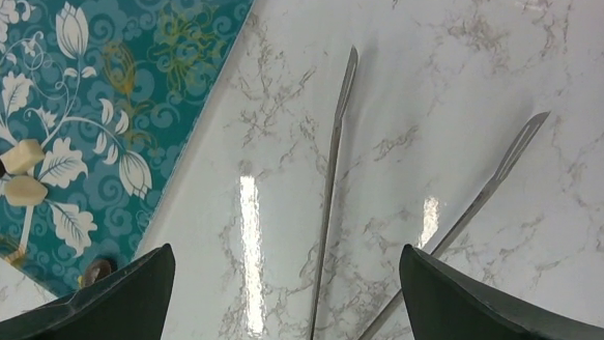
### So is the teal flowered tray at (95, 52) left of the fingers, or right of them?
left

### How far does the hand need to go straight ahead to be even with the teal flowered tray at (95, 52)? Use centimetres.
25.3

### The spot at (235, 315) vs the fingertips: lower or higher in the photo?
lower

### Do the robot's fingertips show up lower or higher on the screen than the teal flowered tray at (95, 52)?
lower

